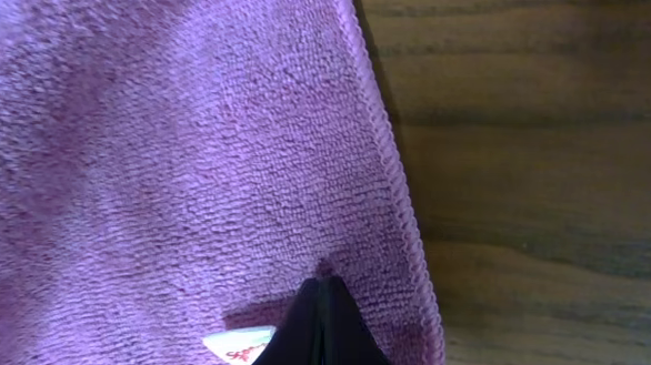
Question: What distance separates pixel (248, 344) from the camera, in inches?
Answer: approx. 3.9 in

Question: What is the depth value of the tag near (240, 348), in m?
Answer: approx. 0.101 m

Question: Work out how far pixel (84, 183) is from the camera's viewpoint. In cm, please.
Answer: approx. 10.4 cm

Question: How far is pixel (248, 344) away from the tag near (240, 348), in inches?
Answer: approx. 0.1 in

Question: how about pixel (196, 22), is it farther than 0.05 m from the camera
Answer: yes

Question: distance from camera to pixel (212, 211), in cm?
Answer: approx. 9.8 cm

